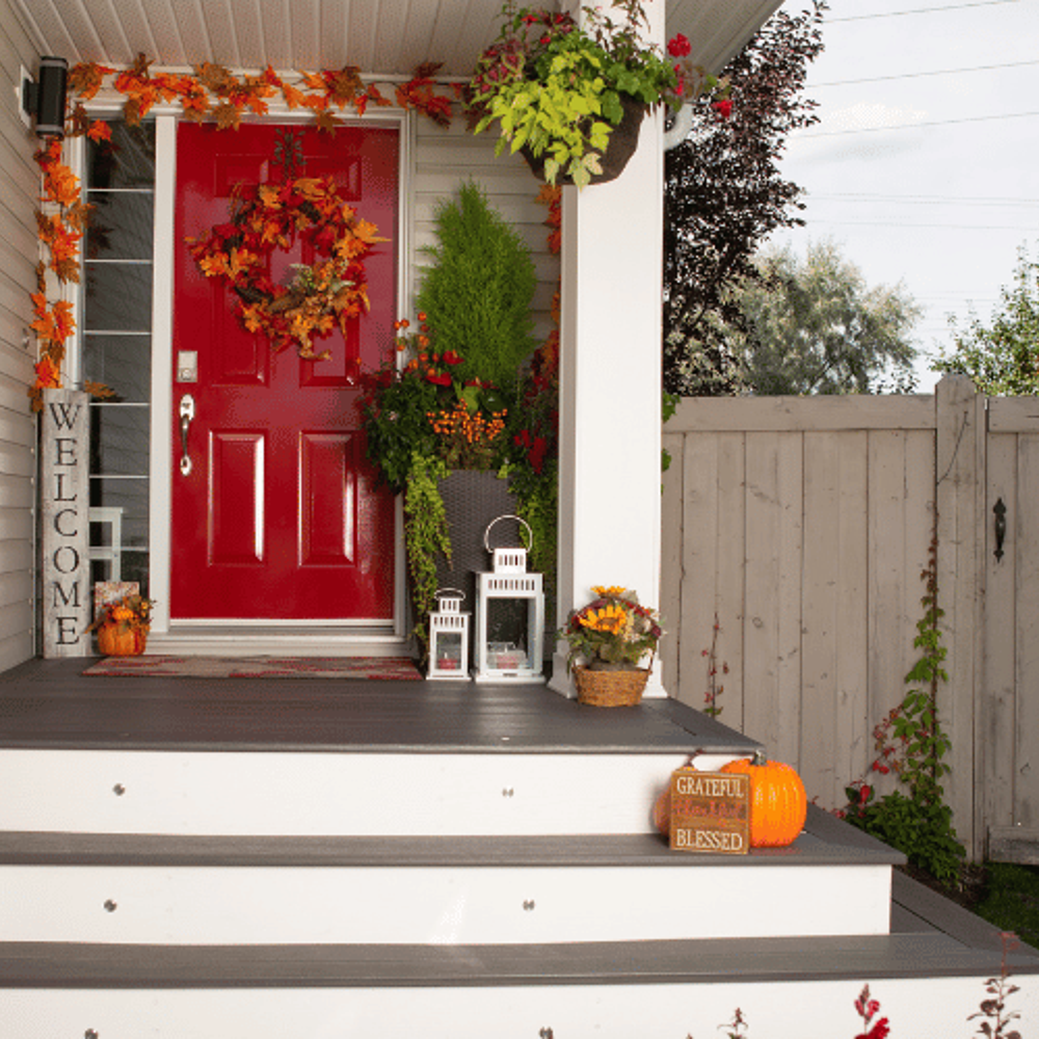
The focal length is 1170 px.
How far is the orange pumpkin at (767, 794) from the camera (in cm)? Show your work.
Edge pixels: (758, 753), (794, 840)
Real size: about 20.4 cm
Size in the image = sqrt((794 - 758)^2 + (840 - 753)^2) = 94 px
Distance = focal length * real size / size in the image = 1170 * 20.4 / 94 = 253.9 cm
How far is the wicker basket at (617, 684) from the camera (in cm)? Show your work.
Edge pixels: (573, 675), (649, 678)
Real size: about 20.4 cm
Size in the image = sqrt((649 - 573)^2 + (678 - 675)^2) = 76 px
Distance = focal length * real size / size in the image = 1170 * 20.4 / 76 = 314.1 cm
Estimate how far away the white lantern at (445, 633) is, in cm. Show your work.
Edge pixels: (448, 588), (448, 679)
Real size: about 28.3 cm
Size in the image = 679 - 588 = 91 px
Distance = focal length * real size / size in the image = 1170 * 28.3 / 91 = 363.9 cm
